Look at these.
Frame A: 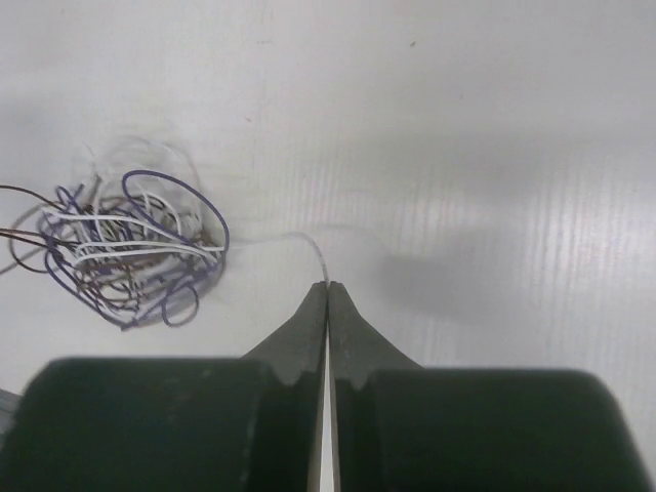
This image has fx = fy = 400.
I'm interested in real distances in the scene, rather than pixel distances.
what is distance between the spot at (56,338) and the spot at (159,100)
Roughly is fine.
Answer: 8 in.
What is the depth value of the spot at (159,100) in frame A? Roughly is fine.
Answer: 10 in.
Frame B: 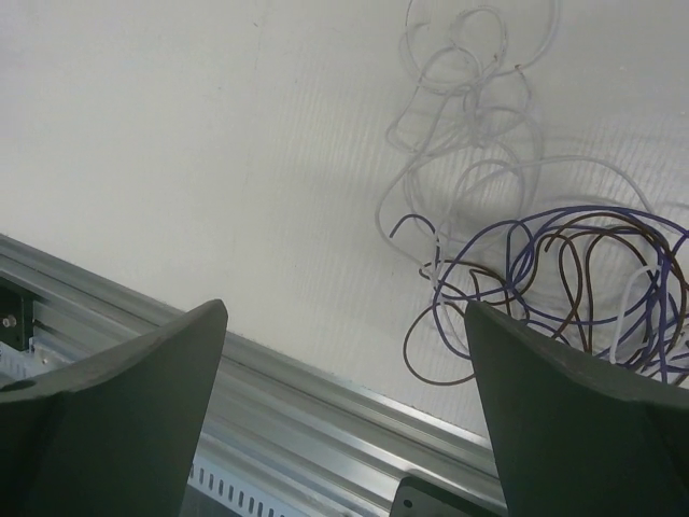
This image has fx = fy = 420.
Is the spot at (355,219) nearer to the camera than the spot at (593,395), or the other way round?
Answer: The spot at (593,395).
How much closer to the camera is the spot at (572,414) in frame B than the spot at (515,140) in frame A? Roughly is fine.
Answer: 4 in.
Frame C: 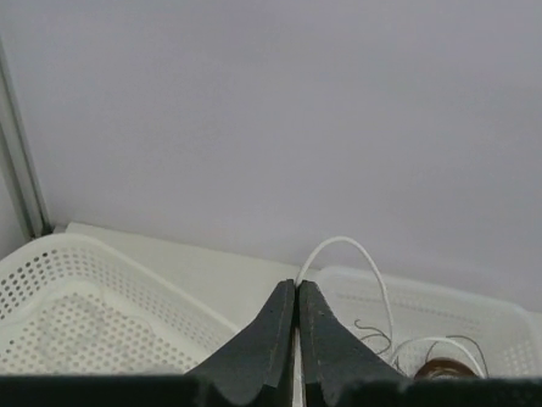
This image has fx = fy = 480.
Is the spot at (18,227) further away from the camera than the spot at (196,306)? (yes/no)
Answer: Yes.
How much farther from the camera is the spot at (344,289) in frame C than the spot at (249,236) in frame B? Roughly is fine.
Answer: 15 in.
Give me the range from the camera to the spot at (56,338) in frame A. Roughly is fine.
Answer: 12 in.
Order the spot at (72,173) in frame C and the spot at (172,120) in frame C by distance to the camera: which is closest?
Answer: The spot at (172,120) in frame C.
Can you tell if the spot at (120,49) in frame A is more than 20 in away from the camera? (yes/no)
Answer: No.
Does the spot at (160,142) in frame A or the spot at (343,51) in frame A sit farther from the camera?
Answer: The spot at (160,142) in frame A.
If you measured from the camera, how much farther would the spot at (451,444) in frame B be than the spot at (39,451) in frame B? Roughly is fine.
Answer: 9 in.
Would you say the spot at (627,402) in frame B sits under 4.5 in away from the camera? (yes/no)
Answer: Yes.
